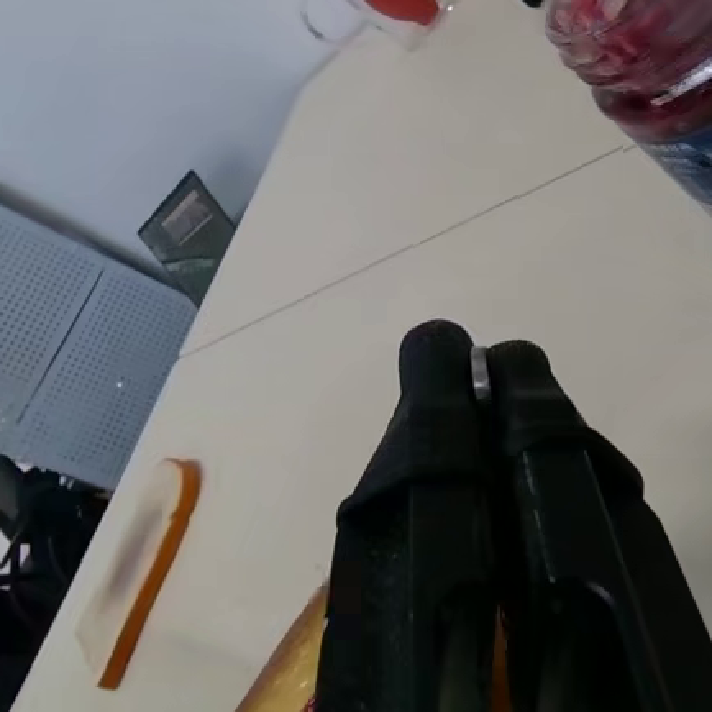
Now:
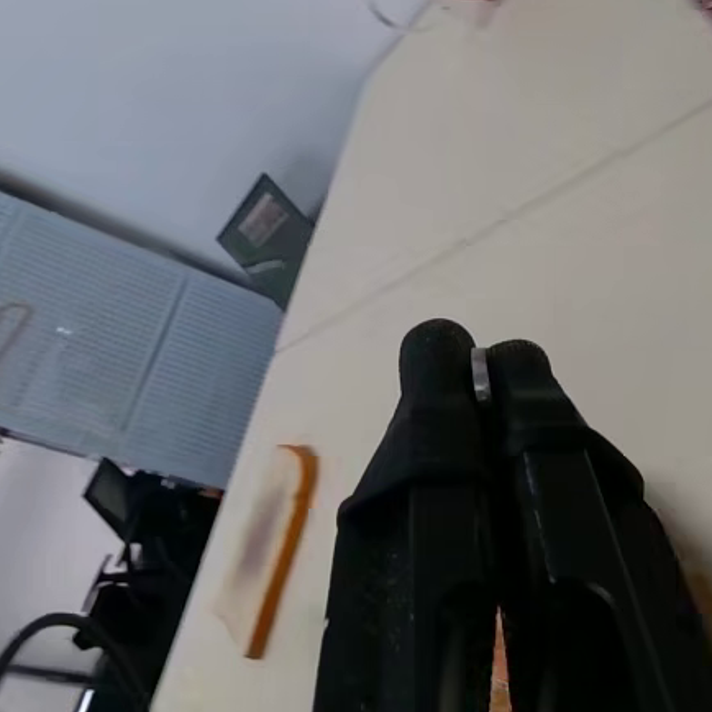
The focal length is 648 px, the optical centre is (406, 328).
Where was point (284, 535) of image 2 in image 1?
[154, 556]
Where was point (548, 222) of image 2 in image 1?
[446, 256]
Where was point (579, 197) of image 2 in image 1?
[477, 235]
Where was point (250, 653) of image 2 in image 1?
[103, 683]
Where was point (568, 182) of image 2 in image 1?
[469, 218]
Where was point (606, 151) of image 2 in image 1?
[506, 192]
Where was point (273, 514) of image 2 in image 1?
[147, 532]
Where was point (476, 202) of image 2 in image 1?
[384, 227]
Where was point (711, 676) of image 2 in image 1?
on the gripper
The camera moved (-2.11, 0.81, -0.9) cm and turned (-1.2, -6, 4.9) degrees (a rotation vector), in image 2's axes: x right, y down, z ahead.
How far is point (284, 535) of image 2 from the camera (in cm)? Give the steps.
Match in image 1: (154, 556)
Lens distortion: small
Corrected for the turn = (154, 556) rotated by (1.2, 6, -4.9) degrees = (249, 551)
Shift in x = 249 − 284 = -35 px
Pixels from centre = 249 − 406 = -157 px
Depth = (focal length × move right − pixels from centre × move ahead) / shift = (648 × (-2.11) − (-157) × (-0.9)) / (-35) = (-1367.28 − 141.3) / (-35) = -1508.58 / (-35) = 43.1 cm
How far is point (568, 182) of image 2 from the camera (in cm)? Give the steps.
Match in image 1: (469, 218)
Lens distortion: small
Corrected for the turn = (469, 218) rotated by (1.2, 6, -4.9) degrees = (528, 194)
Shift in x = 528 − 568 = -40 px
Pixels from centre = 528 − 406 = 122 px
Depth = (focal length × move right − pixels from centre × move ahead) / shift = (648 × (-2.11) − 122 × (-0.9)) / (-40) = (-1367.28 − (-109.8)) / (-40) = -1257.48 / (-40) = 31.4 cm
